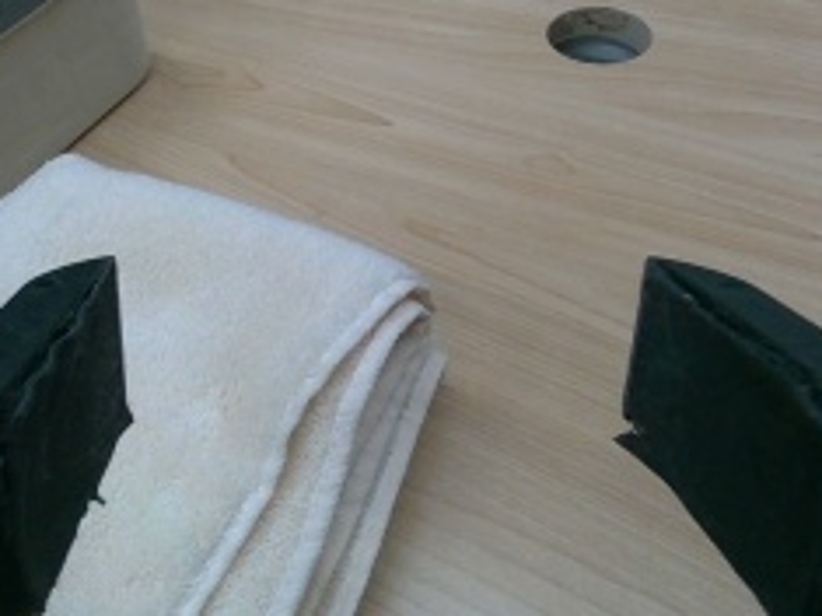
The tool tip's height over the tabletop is 134mm.
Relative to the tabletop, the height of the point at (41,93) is 38mm.
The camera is 223mm above the tabletop.
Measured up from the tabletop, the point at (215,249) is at 54mm.
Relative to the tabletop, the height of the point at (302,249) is 56mm.
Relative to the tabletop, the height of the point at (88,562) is 46mm.
